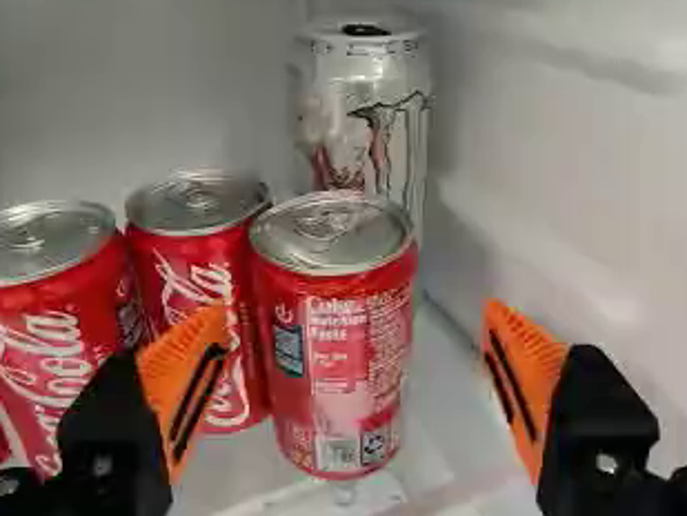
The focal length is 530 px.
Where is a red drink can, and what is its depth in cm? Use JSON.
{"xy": [334, 345], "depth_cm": 17.6}
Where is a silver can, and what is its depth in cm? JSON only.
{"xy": [367, 123], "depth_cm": 21.7}
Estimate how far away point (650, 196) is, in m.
0.16
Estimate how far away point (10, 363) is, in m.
0.17
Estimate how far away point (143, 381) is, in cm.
14.1
